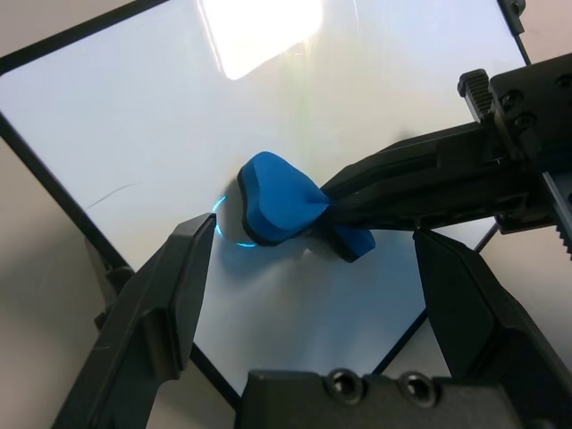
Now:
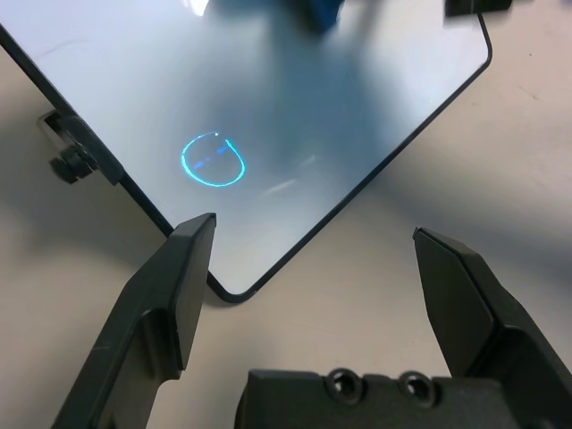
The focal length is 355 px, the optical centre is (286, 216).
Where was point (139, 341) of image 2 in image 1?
on the gripper
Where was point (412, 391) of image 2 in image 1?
on the gripper
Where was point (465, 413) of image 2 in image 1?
on the gripper
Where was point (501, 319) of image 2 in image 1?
on the gripper
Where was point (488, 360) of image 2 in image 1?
on the gripper
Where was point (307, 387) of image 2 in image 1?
on the gripper
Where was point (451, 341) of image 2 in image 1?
on the gripper
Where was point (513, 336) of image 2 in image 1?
on the gripper
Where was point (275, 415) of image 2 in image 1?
on the gripper
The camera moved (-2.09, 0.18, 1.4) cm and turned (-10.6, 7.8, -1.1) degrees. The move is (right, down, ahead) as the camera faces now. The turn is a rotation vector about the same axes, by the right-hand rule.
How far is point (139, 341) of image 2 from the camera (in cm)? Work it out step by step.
Same point in image 1: it moves with the camera, so can't triangulate
Depth ≈ 7.4 cm
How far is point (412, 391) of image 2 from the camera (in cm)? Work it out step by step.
Same point in image 1: it moves with the camera, so can't triangulate
Depth ≈ 6.0 cm
